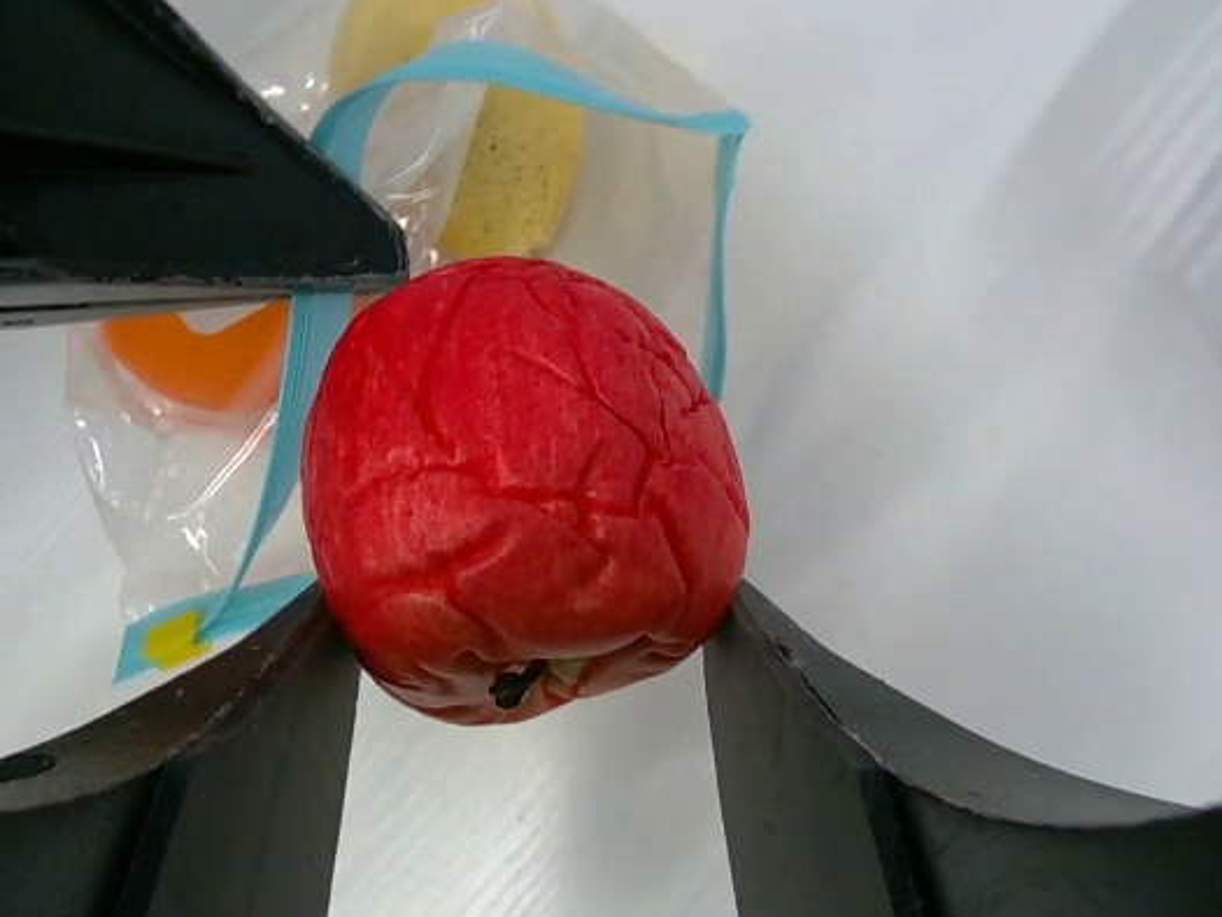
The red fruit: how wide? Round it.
0.06m

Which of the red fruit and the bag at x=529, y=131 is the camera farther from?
the bag

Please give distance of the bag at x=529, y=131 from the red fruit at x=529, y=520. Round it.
0.19m

